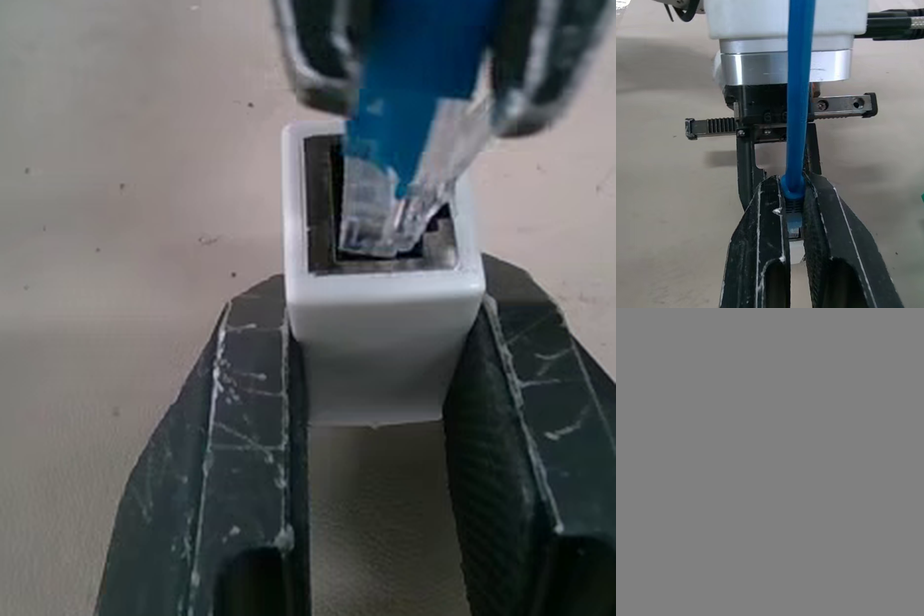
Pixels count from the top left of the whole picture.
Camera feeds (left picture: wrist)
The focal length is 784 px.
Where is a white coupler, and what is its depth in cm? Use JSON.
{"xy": [382, 314], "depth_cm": 7.5}
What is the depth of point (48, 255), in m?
0.12
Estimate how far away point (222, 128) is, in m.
0.13
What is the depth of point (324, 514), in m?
0.09
